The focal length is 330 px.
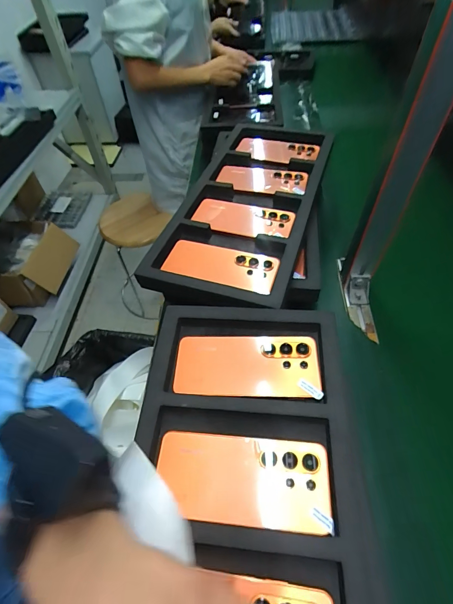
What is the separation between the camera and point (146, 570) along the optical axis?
0.175m

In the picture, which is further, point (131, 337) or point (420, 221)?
point (420, 221)

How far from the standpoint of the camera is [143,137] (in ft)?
3.291

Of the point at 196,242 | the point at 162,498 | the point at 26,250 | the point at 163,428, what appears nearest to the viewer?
the point at 162,498

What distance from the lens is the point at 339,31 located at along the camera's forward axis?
1.347 metres

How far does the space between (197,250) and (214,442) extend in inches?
11.25

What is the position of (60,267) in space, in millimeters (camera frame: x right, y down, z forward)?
(-681, -142, 1342)

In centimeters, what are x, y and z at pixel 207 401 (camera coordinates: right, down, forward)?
(-2.1, 11.1, 36.3)

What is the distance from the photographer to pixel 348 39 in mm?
1398

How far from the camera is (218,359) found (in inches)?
15.94

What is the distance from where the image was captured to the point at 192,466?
0.328m

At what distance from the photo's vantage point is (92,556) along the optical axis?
0.172 m

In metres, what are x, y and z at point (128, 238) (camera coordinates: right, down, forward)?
(-0.346, -0.224, 1.149)

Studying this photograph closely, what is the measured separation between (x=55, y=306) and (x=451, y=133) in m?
1.584

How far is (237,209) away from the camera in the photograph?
57.4 centimetres

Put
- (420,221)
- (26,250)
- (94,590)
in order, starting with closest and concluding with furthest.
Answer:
(94,590) < (26,250) < (420,221)

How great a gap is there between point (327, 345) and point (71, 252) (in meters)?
1.252

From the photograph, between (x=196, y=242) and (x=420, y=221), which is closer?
(x=196, y=242)

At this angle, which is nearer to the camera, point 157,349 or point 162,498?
point 162,498

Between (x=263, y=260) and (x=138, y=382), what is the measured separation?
44.6 centimetres

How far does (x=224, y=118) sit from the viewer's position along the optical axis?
89.0cm

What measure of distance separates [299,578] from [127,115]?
2255 millimetres

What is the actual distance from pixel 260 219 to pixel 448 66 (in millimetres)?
296
